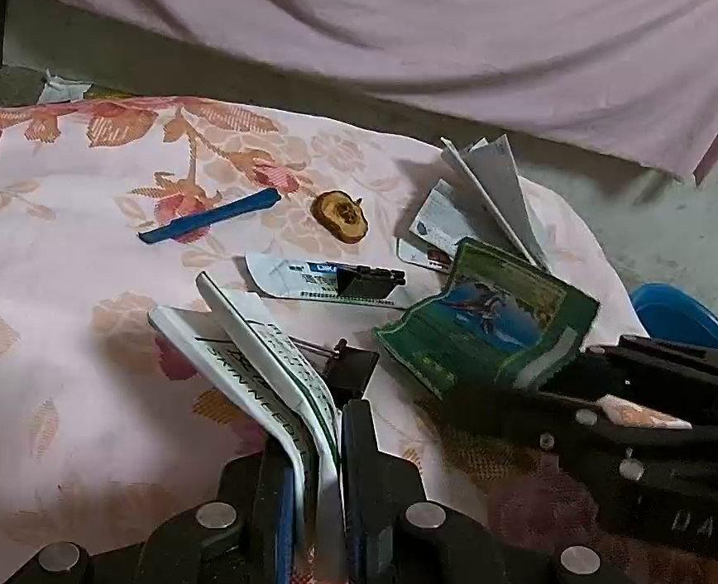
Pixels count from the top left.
the white-and-green packet at column 262, row 367 z-depth - 10.5 cm
range to point column 605, row 489 - 11.1 cm
farther of point column 579, row 433 and point column 240, row 567 - Point column 579, row 433
closer one (point column 489, row 546, point column 368, row 118) - Point column 489, row 546
